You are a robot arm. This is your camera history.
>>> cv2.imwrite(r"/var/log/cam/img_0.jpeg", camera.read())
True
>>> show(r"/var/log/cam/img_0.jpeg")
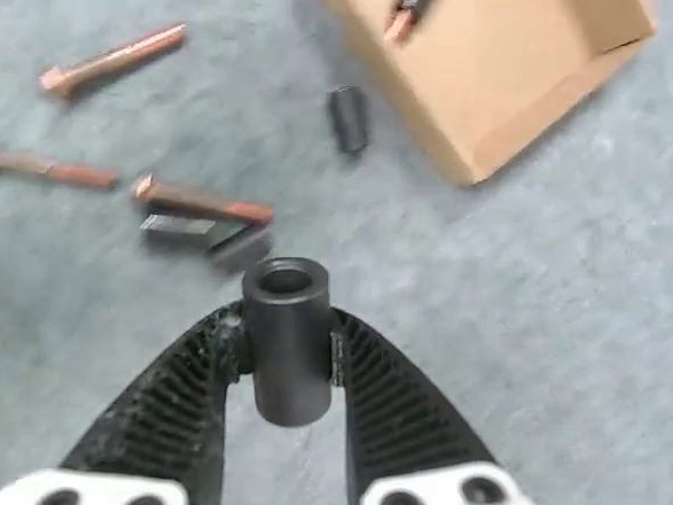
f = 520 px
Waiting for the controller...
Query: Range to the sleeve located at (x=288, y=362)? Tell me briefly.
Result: Approximately 11.9 cm.
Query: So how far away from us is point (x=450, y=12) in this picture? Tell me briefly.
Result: Looks like 31.9 cm.
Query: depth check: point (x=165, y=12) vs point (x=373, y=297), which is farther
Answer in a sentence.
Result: The more distant is point (x=373, y=297).
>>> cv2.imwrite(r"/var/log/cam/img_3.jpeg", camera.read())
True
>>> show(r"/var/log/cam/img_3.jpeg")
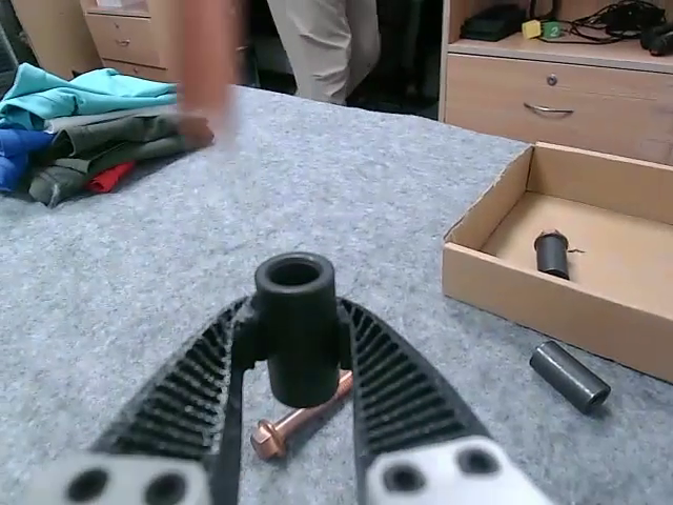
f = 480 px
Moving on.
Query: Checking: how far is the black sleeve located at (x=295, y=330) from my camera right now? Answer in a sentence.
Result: The depth is 11.9 cm.
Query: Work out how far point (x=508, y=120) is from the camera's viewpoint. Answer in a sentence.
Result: I'd estimate 127.4 cm.
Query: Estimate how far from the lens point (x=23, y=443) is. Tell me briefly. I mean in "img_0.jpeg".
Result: 27.1 cm from the camera.
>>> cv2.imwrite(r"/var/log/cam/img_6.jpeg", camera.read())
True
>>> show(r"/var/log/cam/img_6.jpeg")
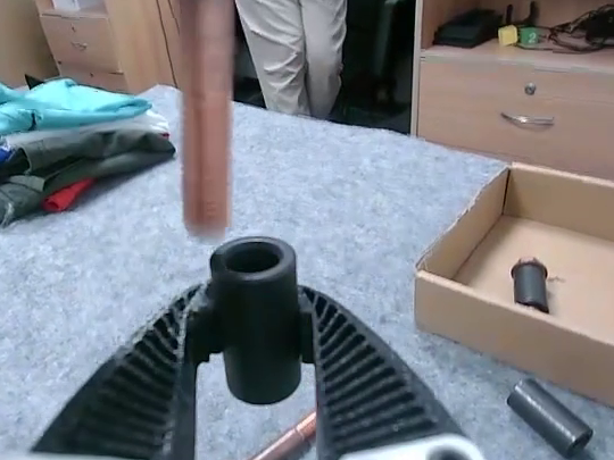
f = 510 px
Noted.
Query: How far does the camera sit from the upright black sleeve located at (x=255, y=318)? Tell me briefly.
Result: Somewhere near 11.6 cm.
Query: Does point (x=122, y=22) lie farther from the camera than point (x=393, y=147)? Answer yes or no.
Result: yes
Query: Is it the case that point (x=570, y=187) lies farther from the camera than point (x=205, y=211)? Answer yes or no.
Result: yes
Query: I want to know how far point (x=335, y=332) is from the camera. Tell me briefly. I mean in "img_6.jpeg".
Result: Roughly 11.4 cm from the viewpoint.
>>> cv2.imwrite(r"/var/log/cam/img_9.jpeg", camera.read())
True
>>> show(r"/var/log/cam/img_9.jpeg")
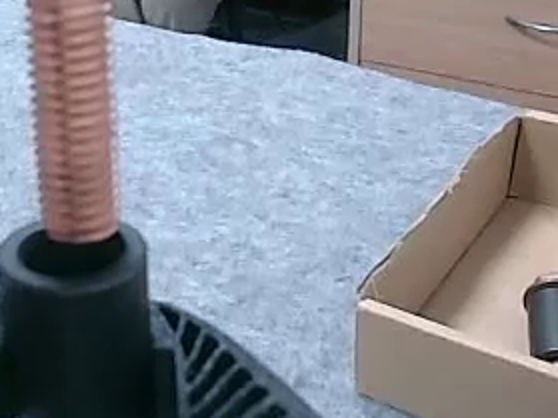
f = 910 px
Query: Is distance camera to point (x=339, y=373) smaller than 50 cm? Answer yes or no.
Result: yes
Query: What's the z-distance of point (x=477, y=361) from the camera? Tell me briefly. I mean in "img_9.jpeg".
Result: Close to 28.7 cm.
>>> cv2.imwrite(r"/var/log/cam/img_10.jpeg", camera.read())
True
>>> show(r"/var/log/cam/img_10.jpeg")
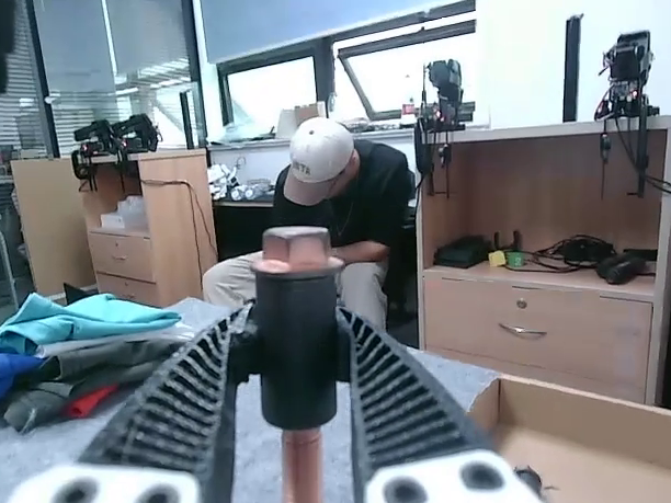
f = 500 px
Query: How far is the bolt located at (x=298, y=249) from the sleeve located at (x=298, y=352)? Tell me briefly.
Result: 2.4 cm
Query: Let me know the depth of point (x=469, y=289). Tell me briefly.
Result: Roughly 131.8 cm from the viewpoint.
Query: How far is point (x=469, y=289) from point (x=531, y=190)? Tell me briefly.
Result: Estimated: 33.7 cm.
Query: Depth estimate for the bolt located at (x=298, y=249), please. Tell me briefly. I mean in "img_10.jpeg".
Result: Around 11.6 cm.
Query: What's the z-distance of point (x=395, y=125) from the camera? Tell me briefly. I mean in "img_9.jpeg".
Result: About 48.4 cm.
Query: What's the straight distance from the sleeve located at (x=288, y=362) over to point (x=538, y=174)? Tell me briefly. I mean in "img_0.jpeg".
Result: Around 27.9 cm.
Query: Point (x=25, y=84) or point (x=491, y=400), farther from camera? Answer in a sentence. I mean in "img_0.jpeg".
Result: Point (x=491, y=400) is more distant.
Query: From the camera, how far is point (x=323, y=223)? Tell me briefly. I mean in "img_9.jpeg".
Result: 41.1 cm, roughly.
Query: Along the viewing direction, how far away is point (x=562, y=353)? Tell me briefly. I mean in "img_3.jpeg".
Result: About 24.3 cm from the camera.
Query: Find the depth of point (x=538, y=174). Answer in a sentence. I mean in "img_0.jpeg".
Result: I'd estimate 34.6 cm.
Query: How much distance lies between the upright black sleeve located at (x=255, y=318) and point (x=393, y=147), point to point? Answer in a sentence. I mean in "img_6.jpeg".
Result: It comes to 42.7 cm.
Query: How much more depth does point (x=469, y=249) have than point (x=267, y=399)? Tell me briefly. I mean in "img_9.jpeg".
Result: Estimated 27.8 cm.
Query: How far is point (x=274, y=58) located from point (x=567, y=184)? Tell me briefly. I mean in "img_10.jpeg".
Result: 213.5 cm
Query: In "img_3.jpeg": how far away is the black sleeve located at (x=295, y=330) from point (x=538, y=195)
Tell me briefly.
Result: About 31.8 cm apart.
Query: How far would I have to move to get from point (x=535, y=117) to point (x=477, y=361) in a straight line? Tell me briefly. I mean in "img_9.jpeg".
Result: About 15.5 cm apart.
